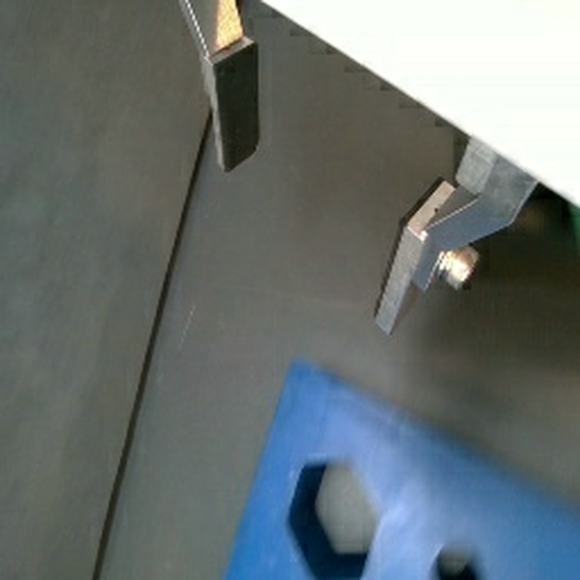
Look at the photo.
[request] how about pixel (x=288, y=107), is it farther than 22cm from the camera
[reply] Yes.
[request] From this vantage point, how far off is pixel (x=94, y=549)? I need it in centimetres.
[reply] Roughly 26.0cm.
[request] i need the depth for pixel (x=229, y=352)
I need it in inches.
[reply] Roughly 10.4in.
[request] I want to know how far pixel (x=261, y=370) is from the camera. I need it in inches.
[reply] Roughly 9.9in.
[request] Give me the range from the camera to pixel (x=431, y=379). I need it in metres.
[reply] Roughly 0.210m.
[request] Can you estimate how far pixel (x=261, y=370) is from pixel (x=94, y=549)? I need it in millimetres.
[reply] Roughly 161mm.
